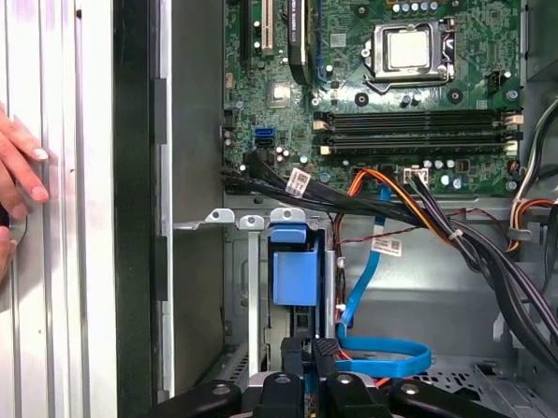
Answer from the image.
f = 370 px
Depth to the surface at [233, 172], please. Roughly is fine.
Relative to the camera, the surface at [233, 172] sits at a depth of 297 mm.
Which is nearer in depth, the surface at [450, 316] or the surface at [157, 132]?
Looking at the surface at [450, 316] and the surface at [157, 132], the camera sits closer to the surface at [157, 132].
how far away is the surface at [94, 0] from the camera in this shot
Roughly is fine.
Measured from the camera, the surface at [94, 0] is 376 mm away.
